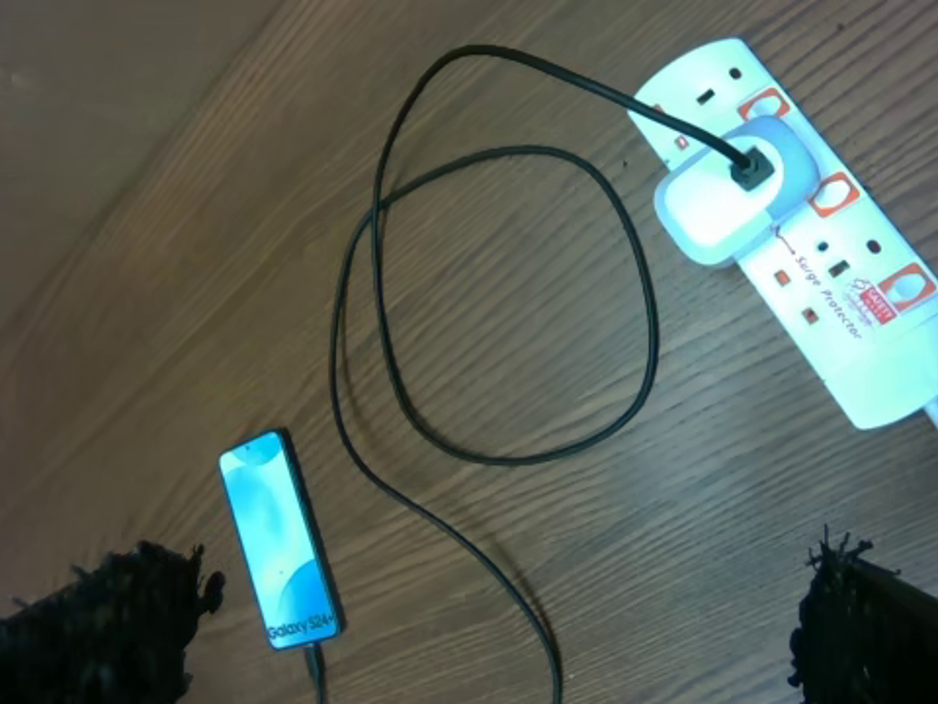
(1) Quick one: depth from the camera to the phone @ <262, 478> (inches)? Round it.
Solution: 19
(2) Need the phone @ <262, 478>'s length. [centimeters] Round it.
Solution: 16
